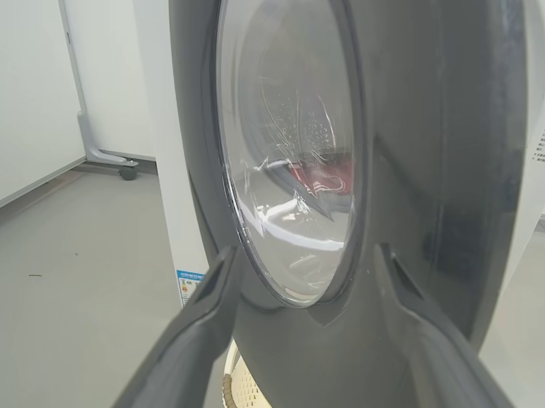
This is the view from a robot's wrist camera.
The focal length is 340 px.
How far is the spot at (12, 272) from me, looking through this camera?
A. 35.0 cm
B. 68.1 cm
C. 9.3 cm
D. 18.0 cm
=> B
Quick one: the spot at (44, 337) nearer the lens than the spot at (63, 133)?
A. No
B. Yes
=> B
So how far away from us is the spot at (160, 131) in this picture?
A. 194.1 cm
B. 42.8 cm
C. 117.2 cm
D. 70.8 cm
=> B
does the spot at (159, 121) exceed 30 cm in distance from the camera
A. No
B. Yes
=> B
